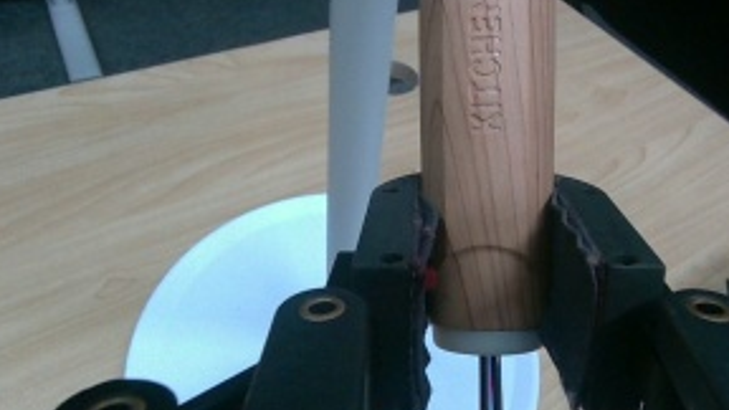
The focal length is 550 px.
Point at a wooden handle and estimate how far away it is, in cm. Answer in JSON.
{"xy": [487, 117], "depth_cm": 9.6}
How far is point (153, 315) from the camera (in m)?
0.285
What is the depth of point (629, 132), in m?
0.467
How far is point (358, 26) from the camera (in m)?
0.162
